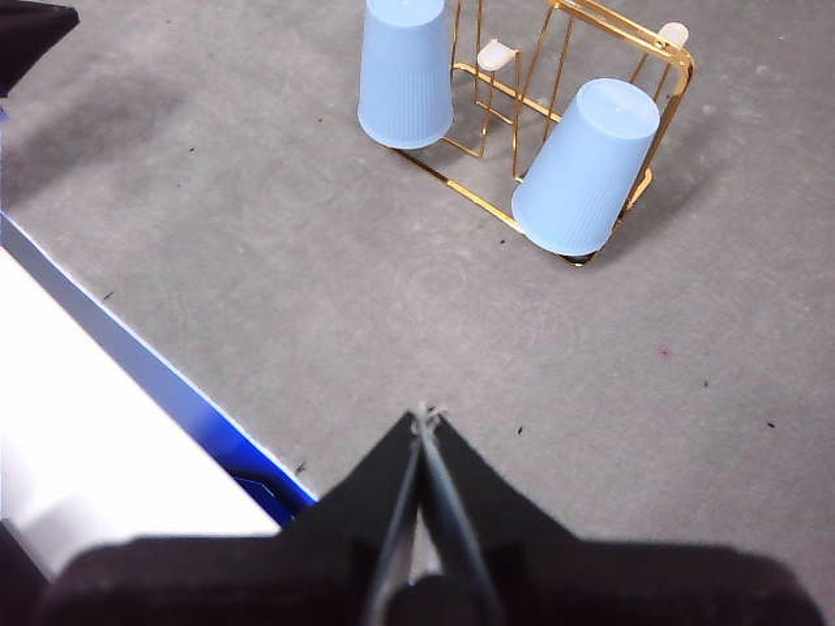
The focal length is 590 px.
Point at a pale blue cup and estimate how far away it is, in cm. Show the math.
Pixel: (405, 111)
Edge pixels: (360, 74), (449, 74)
Span in the image = 449 - 360 = 89 px
Actual span: about 6.8 cm
Distance = focal length * actual span / span in the image = 590 * 6.8 / 89 = 45.1 cm
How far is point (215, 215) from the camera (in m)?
0.51
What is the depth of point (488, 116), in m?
0.53
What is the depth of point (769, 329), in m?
0.47
